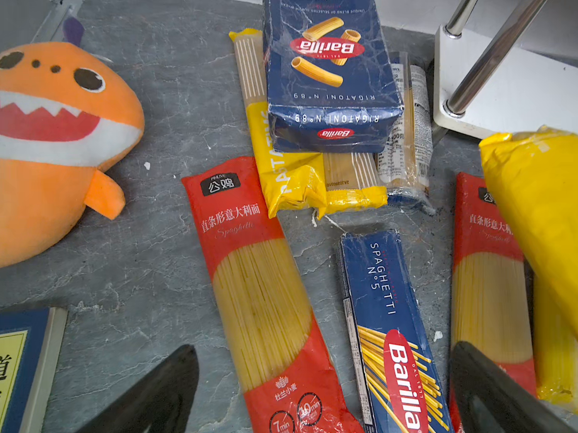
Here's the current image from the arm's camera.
Query: How should I move, left or right, to get my gripper in line with the orange plush shark at [56, 111]? Use a full sentence.
Result: With respect to the fingers, the orange plush shark at [56, 111] is located on the left.
Query: How should I move, left or right, to get my gripper in line with the long Barilla box at [401, 391]? Use a full sentence.
Result: With respect to the fingers, the long Barilla box at [401, 391] is located on the right.
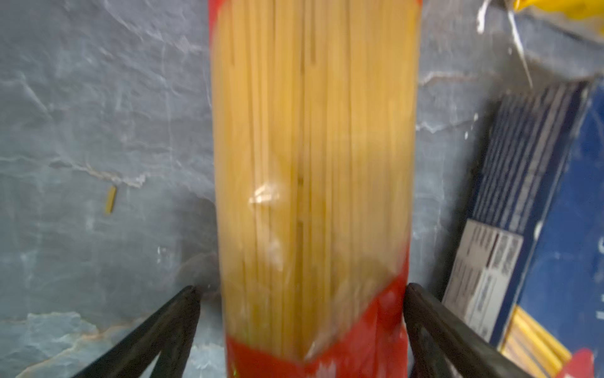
Query: How should I move, left or right, to get my gripper in line with the long Barilla box at [525, 292]? Use a full sentence.
Result: With respect to the fingers, the long Barilla box at [525, 292] is located on the right.
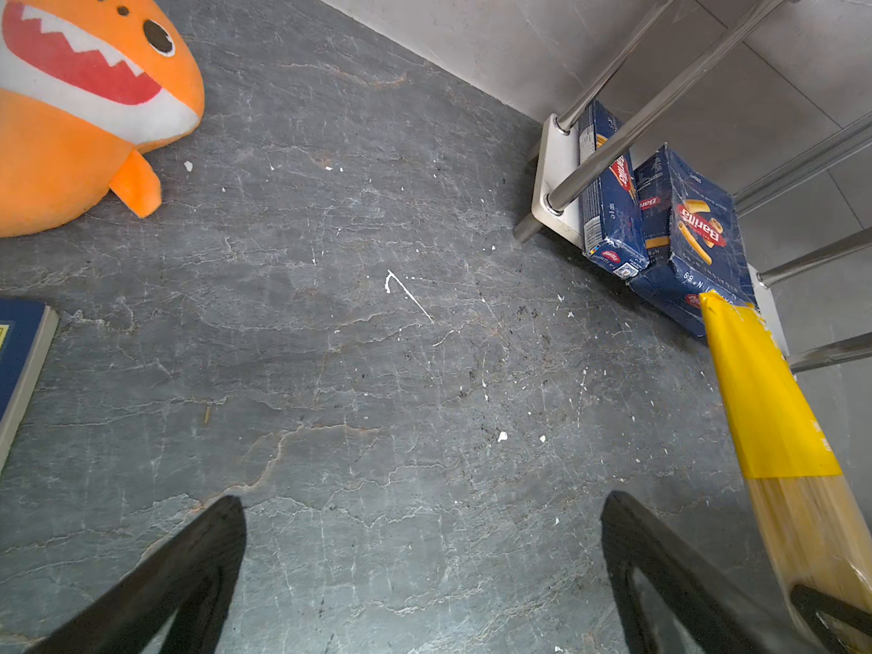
Query: How should I move, left or right, to get my gripper in line with the orange shark plush at [96, 94]? Use a full sentence.
Result: With respect to the fingers, the orange shark plush at [96, 94] is located on the left.
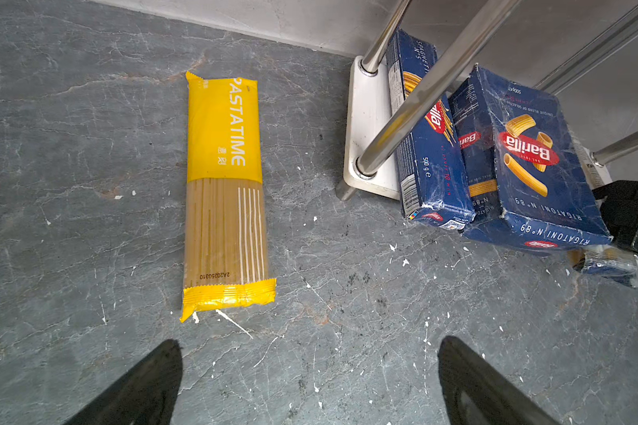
Query: How should I move, left or right, to get my gripper in line with the wide Barilla box at [536, 208]? Use a full sentence.
Result: With respect to the fingers, the wide Barilla box at [536, 208] is located on the right.
